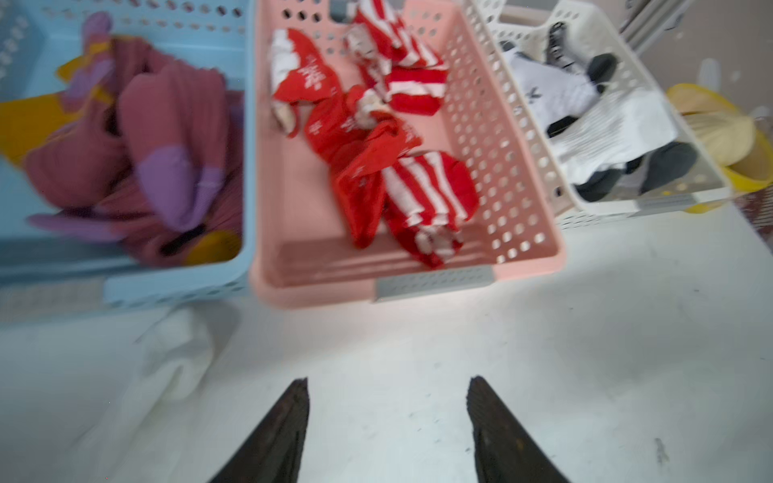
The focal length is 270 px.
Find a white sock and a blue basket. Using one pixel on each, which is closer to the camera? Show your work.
White sock: at (626, 126), depth ≈ 24.7 cm
Blue basket: at (199, 31), depth ≈ 28.6 cm
Compare the depths: 24.7 < 28.6
Answer: white sock
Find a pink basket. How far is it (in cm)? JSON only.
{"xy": [516, 227], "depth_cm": 23.3}
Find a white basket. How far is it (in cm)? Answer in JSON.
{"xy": [592, 34], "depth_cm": 38.2}
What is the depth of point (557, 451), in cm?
22.0
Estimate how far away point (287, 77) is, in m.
0.225
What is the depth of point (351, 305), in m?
0.229
